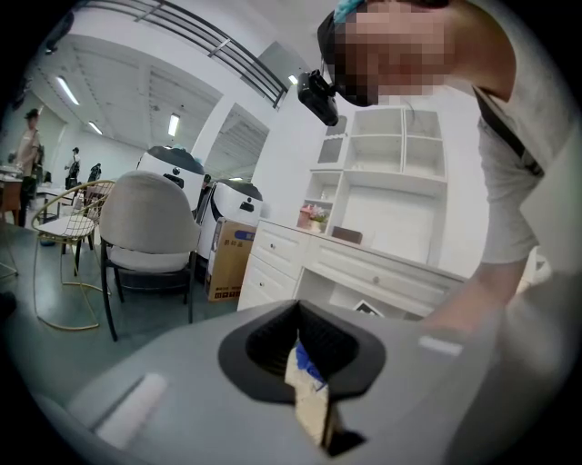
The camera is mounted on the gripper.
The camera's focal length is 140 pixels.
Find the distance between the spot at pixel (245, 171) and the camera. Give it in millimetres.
approximately 4587 millimetres
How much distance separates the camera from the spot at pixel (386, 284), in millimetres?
approximately 393 millimetres
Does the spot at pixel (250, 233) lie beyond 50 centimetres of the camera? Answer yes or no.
yes
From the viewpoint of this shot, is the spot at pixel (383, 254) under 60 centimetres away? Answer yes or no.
yes
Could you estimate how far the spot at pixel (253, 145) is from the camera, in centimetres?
approximately 295.7 centimetres
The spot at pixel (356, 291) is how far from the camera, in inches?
approximately 38.4 inches
